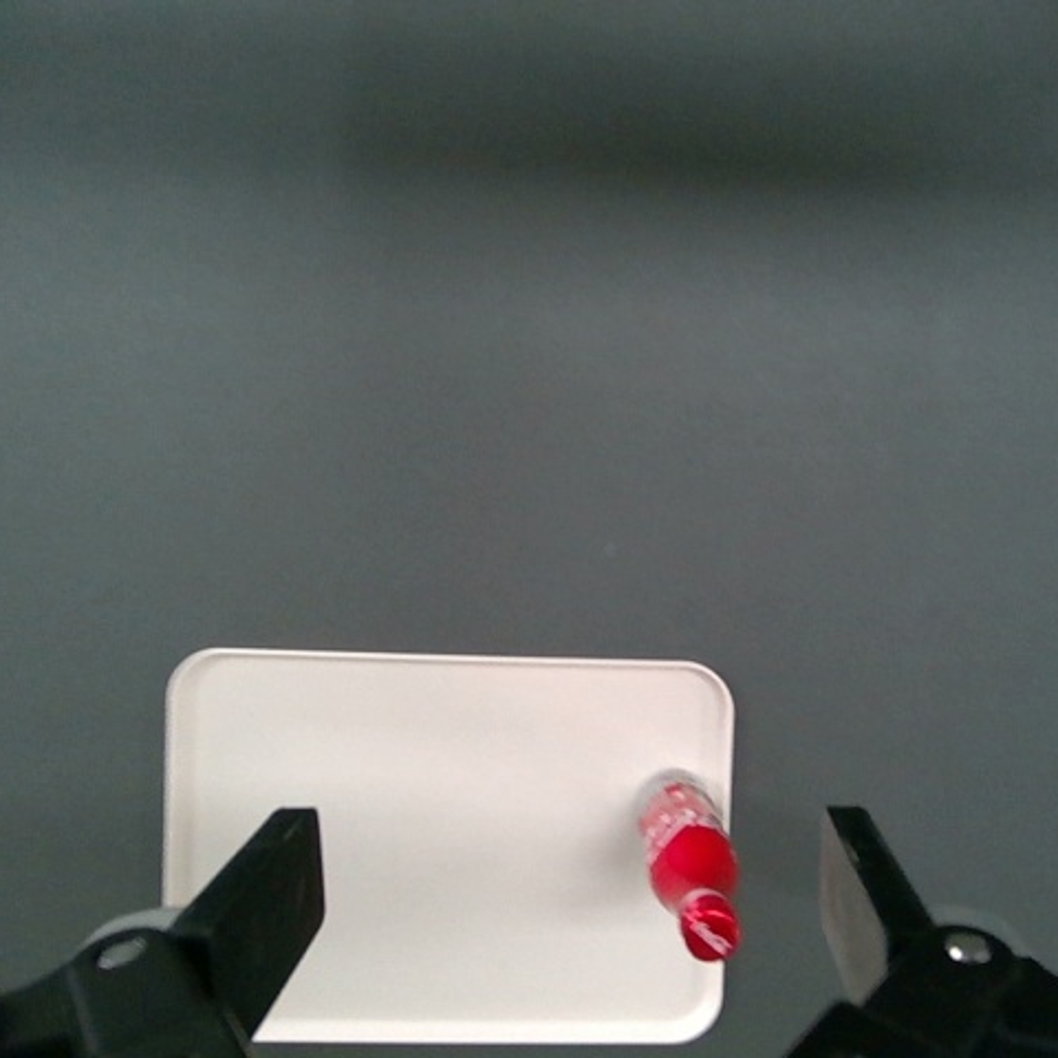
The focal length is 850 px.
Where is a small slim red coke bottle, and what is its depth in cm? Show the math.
Position in the image: (691, 860)
Endpoints: (651, 875), (736, 857)
Apparent size = √((736 − 651)² + (875 − 857)²) = 87 px
Actual size ≈ 4.7 cm
Depth = focal length × actual size / apparent size = 850 × 4.7 / 87 = 45.9 cm
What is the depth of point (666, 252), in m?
0.586
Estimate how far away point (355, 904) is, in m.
0.575
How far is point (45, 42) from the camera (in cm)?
56.1
